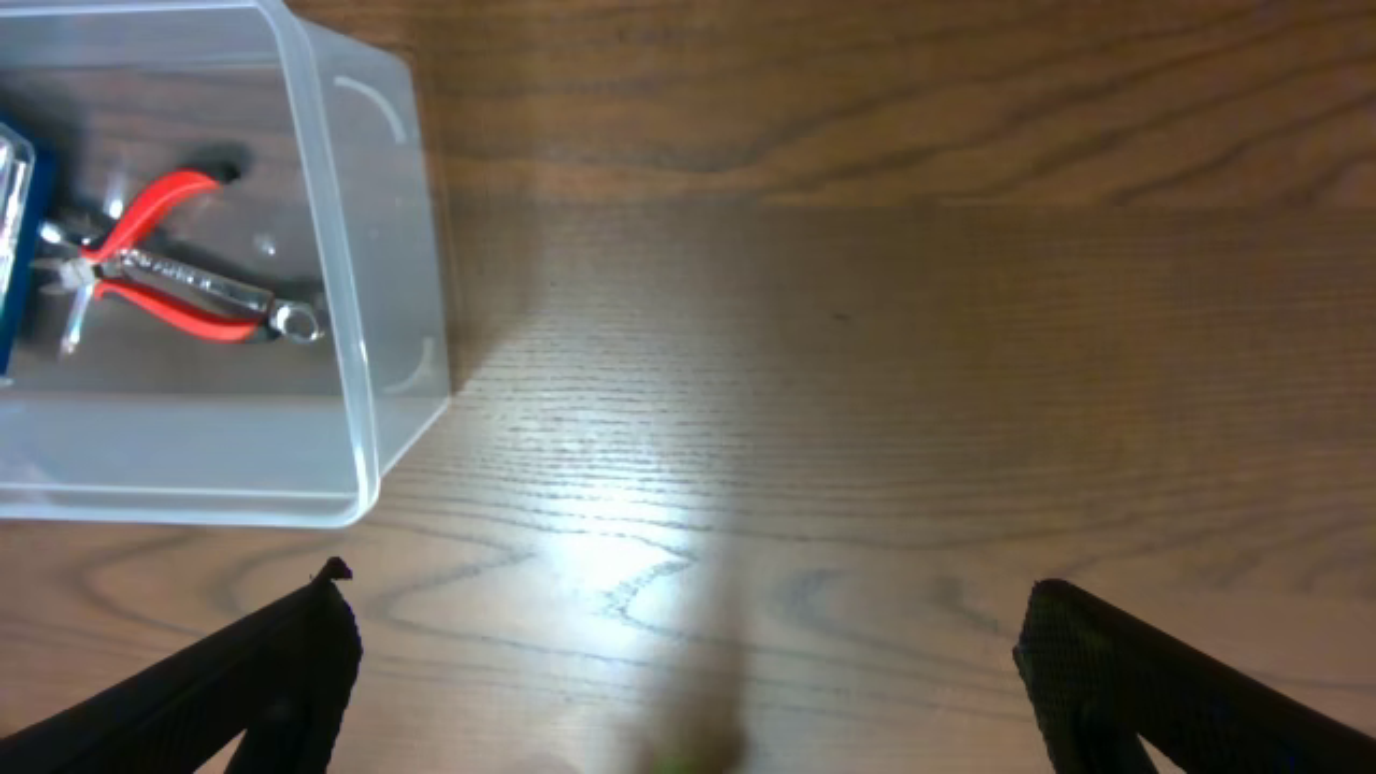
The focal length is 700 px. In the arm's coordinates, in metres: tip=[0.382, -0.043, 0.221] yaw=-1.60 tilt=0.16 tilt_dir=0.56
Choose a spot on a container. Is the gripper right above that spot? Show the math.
Container: pixel (168, 428)
Spot straight below the gripper: (732, 313)
Error right in the picture ≈ -0.281 m
Error up in the picture ≈ -0.061 m
Picture right, in the arm's axes = (cos(yaw), sin(yaw)) = (cos(-1.60), sin(-1.60)) = (-0.029, -1.000)
Picture up, in the arm's axes = (-sin(yaw), cos(yaw)) = (1.000, -0.029)
Move = error right * picture right + error up * picture up = -0.281 * (-0.029, -1.000) + (-0.061) * (1.000, -0.029) = (-0.053, 0.283) m
Target = tip + move = (0.382, -0.043) + (-0.053, 0.283) = (0.329, 0.240) m
Distance to move = sqrt((-0.053)^2 + 0.283^2) = 0.288 m
Lined up (within 0.02 m)? 0.288 >= 0.02, so no
